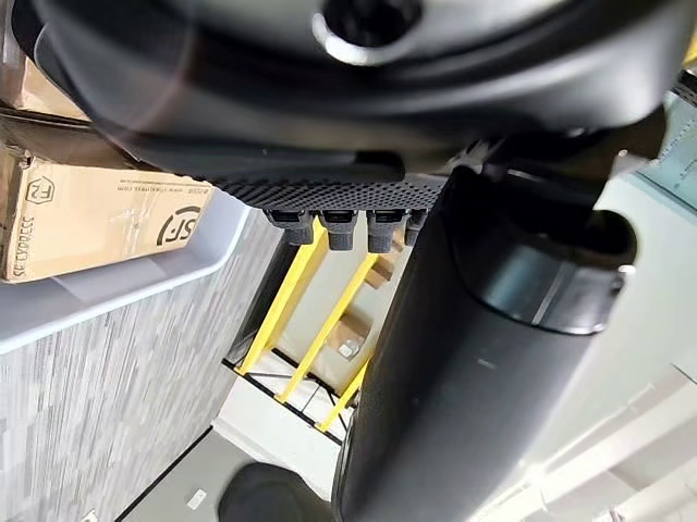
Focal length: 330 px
depth at point <303, 193>	89 millimeters
depth of point <285, 218>	125 millimeters
point <24, 227> depth from viewpoint	318 millimeters
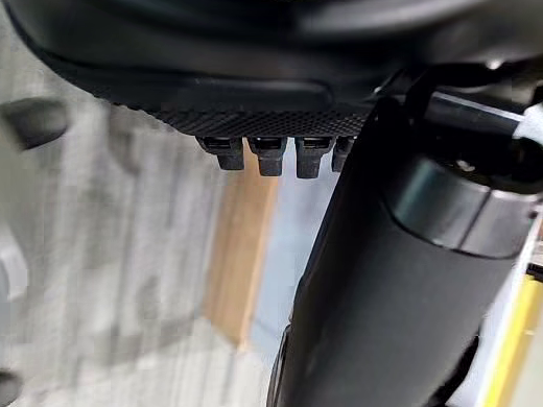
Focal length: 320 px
depth at point <135, 341>	743 millimeters
depth of point <241, 365>	965 millimeters
point <196, 404> depth from viewpoint	896 millimeters
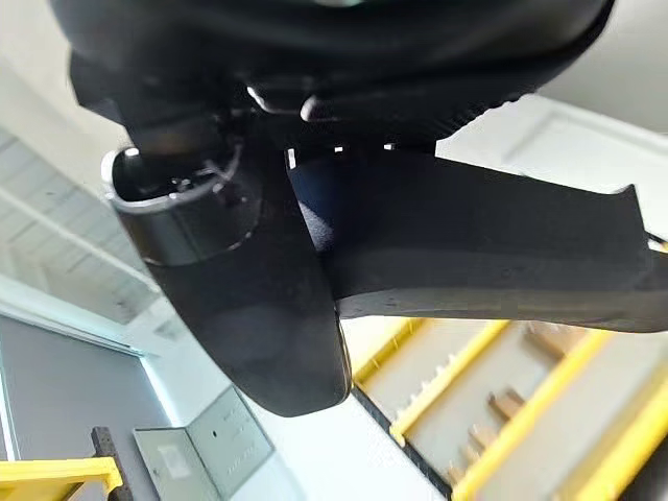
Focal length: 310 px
depth at point <609, 222>	111 millimeters
depth of point <362, 204>	94 millimeters
point <433, 199> depth from viewpoint	97 millimeters
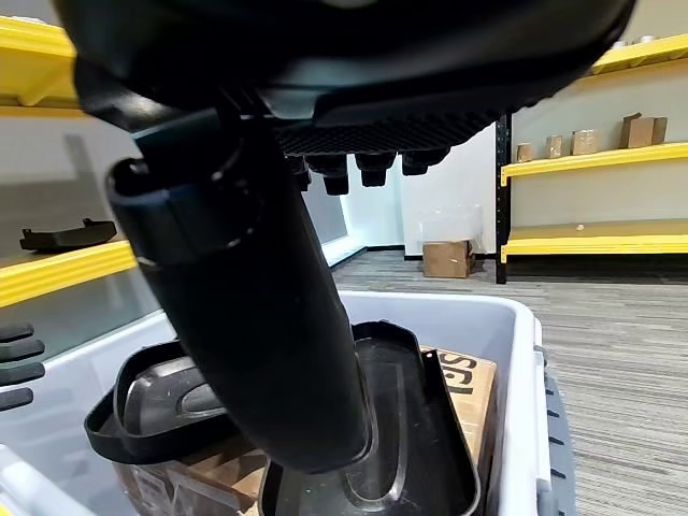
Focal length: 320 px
depth at point <409, 410>	254 millimeters
depth of point <604, 319>	1159 millimeters
point <312, 246> depth from viewpoint	66 millimeters
